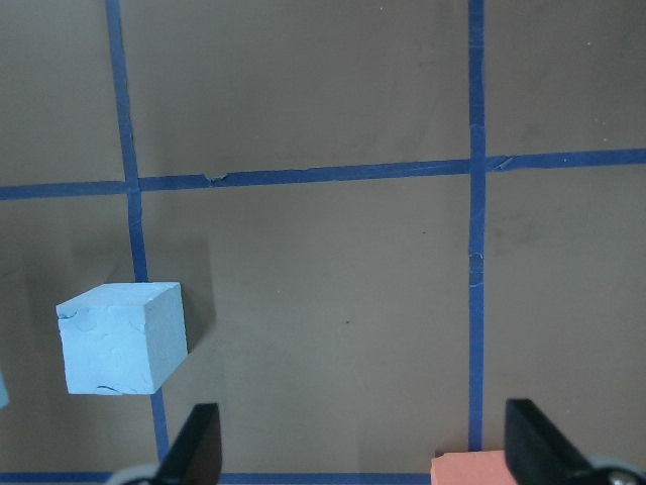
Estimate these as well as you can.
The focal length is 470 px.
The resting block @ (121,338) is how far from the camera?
301 mm.

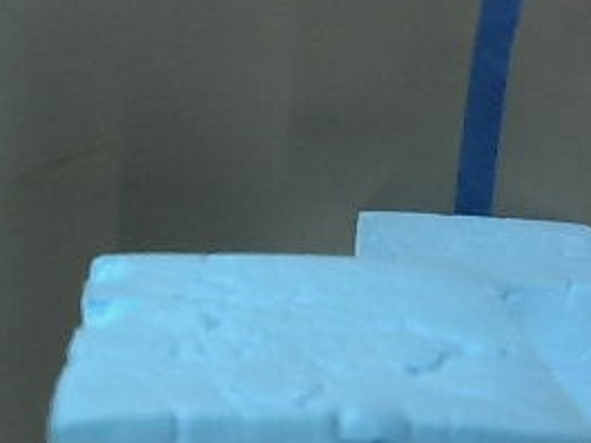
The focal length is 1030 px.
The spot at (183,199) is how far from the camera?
273 mm.

